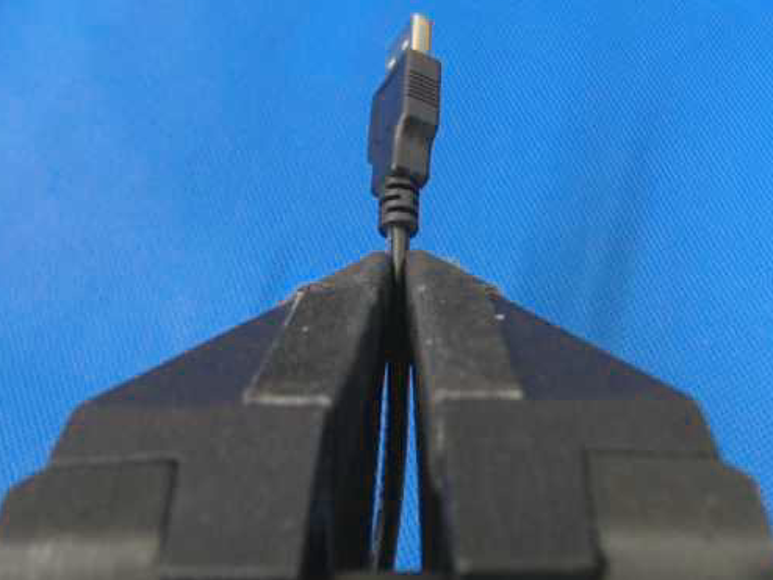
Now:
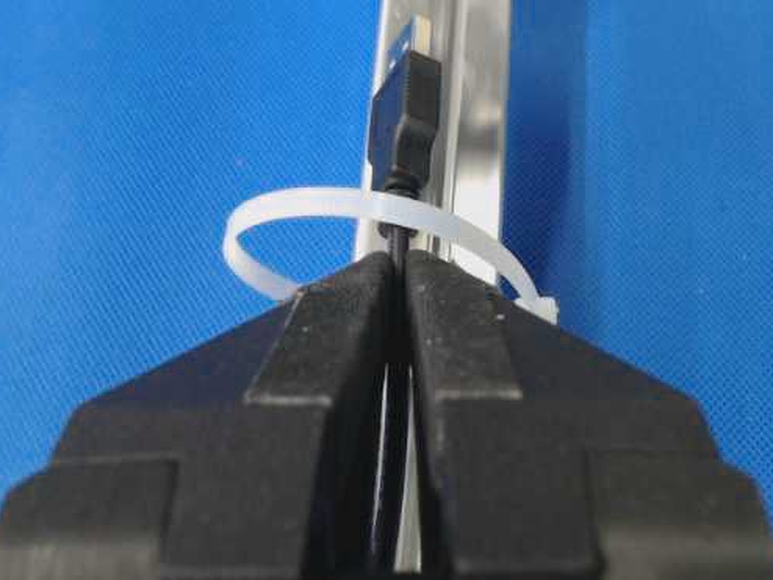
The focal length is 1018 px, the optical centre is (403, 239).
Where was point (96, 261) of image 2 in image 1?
hidden
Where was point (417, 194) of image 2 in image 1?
moved
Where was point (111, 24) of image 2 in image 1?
[575, 168]
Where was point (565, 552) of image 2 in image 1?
on the gripper
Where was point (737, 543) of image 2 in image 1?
on the gripper
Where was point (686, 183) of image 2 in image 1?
out of view
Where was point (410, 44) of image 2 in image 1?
moved
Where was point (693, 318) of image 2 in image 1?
out of view
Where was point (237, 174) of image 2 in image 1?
[704, 357]
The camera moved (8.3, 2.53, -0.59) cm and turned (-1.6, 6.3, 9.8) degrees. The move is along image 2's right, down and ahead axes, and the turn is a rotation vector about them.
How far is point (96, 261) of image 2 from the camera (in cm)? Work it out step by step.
In image 1: hidden, so can't triangulate
Estimated depth ≈ 22.5 cm
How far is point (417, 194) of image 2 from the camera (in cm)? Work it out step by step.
In image 1: it moved, so can't triangulate
Estimated depth ≈ 15.5 cm
